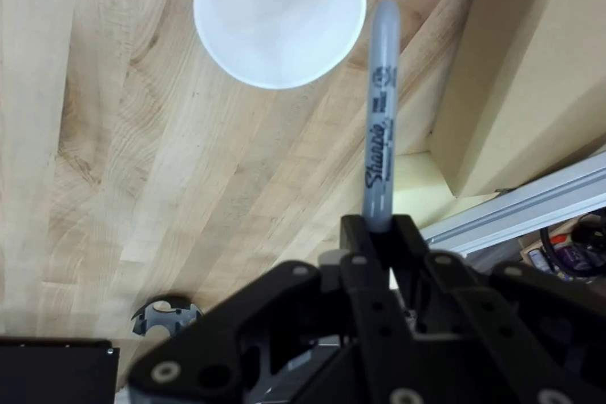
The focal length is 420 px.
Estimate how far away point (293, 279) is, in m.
0.12
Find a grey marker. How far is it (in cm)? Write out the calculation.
Location: (384, 31)
Edges: (367, 115), (395, 117)
Apparent span = sqrt((395 - 367)^2 + (117 - 115)^2) = 28 px
Physical span: about 1.0 cm
Depth = focal length * physical span / apparent span = 420 * 1.0 / 28 = 15.0 cm
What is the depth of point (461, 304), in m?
0.10
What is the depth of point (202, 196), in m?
0.50
